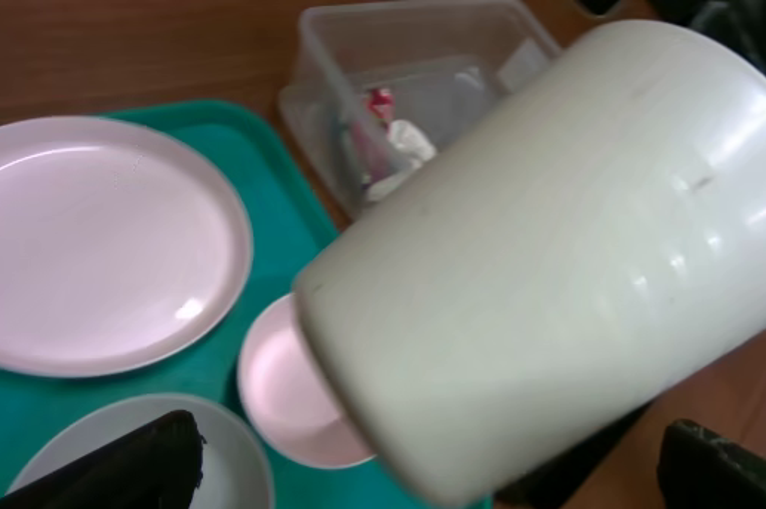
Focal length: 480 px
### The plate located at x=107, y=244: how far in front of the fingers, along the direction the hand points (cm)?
22.3

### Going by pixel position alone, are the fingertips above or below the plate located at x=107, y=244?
below

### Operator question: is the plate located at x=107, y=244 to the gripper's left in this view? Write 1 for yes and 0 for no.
1

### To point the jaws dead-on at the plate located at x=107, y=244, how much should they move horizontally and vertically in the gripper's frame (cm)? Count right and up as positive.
(-21.8, -5.5)

